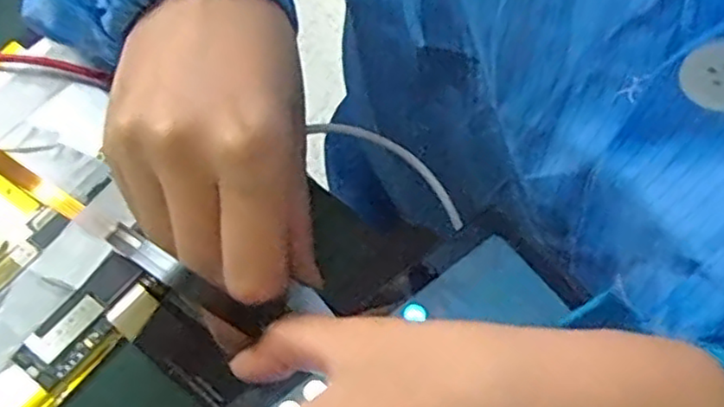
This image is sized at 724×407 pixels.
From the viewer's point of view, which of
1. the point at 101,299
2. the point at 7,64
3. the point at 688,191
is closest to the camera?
the point at 688,191

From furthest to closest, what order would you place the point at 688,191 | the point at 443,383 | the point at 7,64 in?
the point at 7,64 → the point at 688,191 → the point at 443,383

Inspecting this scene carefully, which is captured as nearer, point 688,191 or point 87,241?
point 688,191

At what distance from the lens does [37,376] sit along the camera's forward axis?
225mm

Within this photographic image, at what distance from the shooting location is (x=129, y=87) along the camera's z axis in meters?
0.20

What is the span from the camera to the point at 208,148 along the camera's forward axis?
0.18 meters

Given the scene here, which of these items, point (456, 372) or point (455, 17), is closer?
point (456, 372)

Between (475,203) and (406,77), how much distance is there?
58 millimetres

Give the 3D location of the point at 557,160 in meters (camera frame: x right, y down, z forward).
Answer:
(0.064, -0.014, 0.221)

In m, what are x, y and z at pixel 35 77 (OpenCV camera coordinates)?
(-0.133, -0.051, 0.281)

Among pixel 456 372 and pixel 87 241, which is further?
pixel 87 241

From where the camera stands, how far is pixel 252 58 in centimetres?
19.8

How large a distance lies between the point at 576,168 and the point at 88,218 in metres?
0.17

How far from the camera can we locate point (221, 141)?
0.595 feet

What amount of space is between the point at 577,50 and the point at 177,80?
4.52 inches

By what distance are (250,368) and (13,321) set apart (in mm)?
95

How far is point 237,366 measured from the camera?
7.97 inches

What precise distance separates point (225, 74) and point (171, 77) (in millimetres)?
15

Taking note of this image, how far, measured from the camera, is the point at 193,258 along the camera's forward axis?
0.20 metres

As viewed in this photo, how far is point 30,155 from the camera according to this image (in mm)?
264

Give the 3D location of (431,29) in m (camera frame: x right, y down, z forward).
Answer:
(0.025, -0.062, 0.245)

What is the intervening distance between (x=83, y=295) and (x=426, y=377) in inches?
5.47

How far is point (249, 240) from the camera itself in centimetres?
18.4
